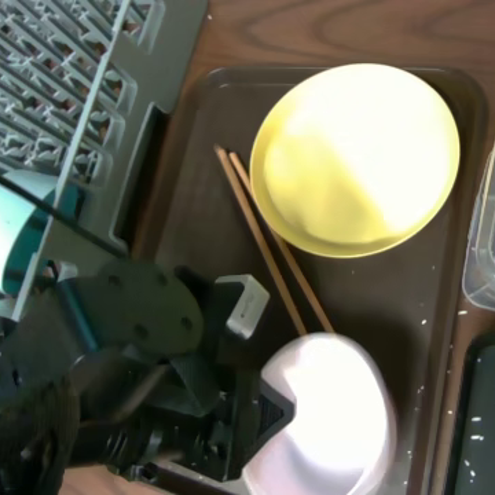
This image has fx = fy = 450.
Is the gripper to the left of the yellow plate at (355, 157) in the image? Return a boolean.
true
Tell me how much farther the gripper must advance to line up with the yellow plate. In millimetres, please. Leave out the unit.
336
